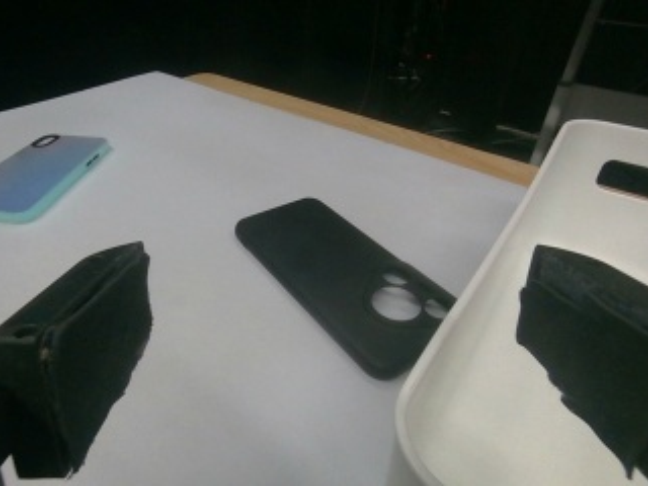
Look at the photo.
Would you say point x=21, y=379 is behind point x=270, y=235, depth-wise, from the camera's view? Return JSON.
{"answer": false}

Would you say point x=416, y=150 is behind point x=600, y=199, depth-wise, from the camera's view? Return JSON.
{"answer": true}

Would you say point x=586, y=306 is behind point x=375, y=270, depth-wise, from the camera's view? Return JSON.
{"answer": false}

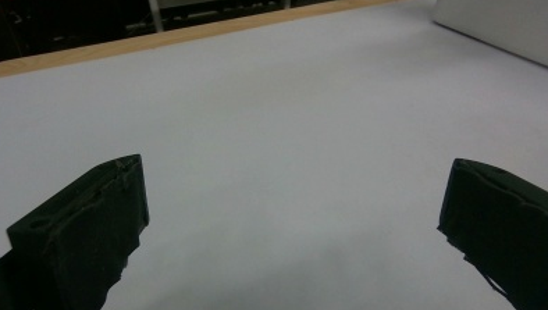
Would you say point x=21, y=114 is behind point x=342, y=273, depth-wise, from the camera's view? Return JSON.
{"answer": true}

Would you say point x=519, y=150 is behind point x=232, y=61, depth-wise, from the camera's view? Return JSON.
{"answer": false}

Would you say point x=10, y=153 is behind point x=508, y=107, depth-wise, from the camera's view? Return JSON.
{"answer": false}

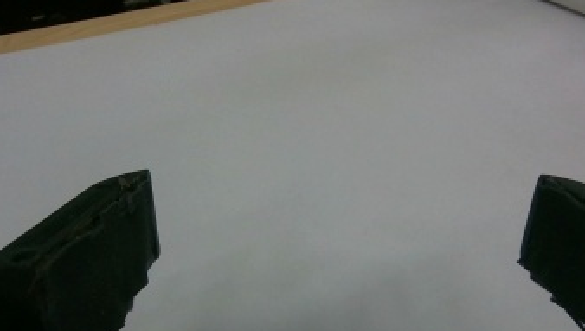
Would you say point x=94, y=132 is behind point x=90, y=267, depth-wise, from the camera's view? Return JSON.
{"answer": true}

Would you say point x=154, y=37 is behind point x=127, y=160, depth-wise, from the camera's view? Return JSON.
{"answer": true}

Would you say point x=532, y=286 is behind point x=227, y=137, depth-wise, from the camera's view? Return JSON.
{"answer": false}

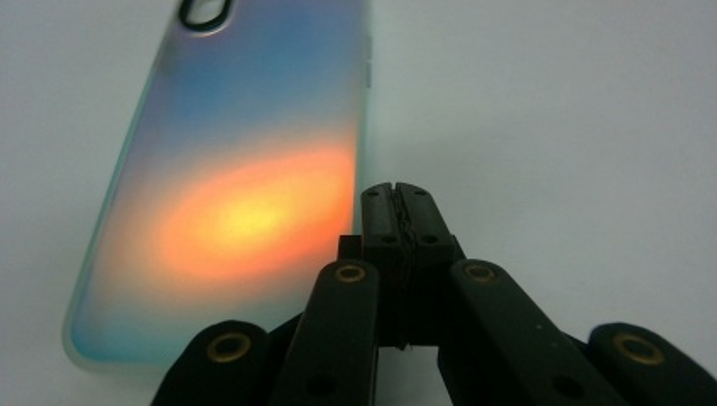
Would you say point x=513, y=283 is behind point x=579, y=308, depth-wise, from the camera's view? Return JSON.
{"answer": false}

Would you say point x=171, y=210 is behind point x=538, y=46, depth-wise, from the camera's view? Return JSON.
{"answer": false}

